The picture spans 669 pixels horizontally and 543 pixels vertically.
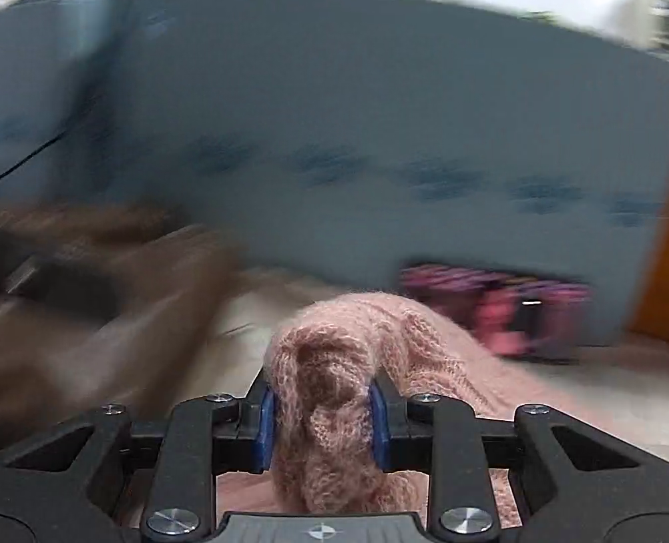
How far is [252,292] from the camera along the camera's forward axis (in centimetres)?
41.2

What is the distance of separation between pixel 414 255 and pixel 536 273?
10.9 centimetres

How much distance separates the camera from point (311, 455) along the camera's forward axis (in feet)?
0.39

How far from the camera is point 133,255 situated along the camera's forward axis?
311 mm

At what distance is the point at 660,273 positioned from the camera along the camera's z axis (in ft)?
1.43

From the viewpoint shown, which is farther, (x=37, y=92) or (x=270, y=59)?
(x=37, y=92)

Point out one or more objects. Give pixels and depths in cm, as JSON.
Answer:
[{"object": "brown garment", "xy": [22, 347], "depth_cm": 22.0}, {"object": "pink sweater", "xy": [335, 413], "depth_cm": 11.8}]

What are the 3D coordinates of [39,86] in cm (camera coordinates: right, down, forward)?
(-27.7, -17.3, 38.6)

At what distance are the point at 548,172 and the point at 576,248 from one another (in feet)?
0.24

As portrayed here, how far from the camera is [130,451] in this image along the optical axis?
0.08 metres

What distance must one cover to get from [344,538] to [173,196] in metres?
0.38

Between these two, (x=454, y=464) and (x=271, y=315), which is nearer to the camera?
(x=454, y=464)

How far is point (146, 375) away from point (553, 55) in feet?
1.15

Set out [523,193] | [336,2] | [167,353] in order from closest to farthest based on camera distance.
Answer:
[167,353]
[336,2]
[523,193]

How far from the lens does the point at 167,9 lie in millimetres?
328

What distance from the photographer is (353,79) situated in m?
0.35

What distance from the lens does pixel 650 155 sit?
0.35 meters

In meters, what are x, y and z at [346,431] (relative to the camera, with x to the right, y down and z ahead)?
(0.003, 0.039, 0.117)
